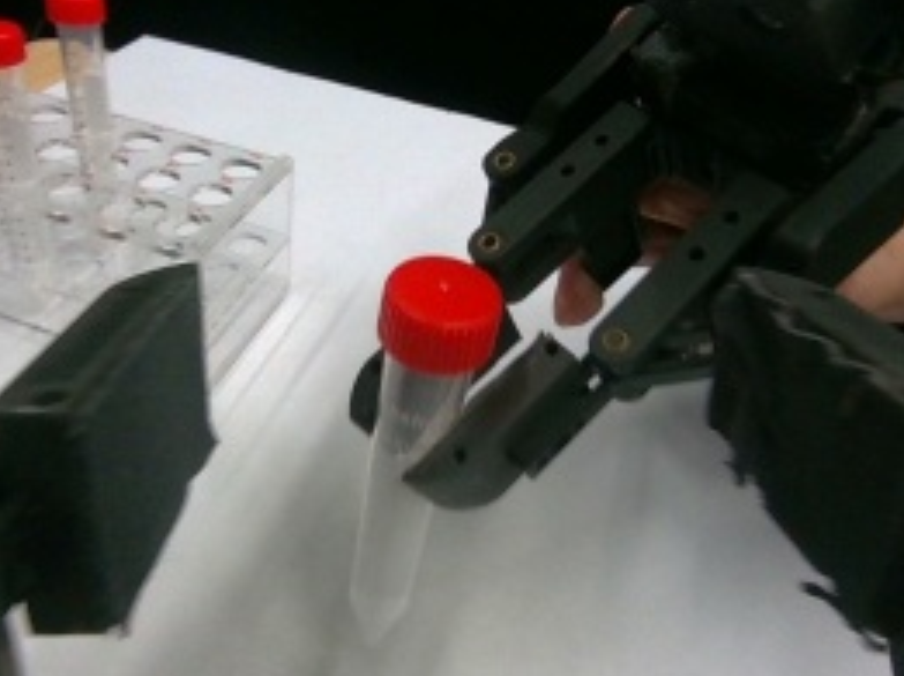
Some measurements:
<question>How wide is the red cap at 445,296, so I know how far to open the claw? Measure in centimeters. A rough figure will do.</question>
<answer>Around 2 cm.</answer>
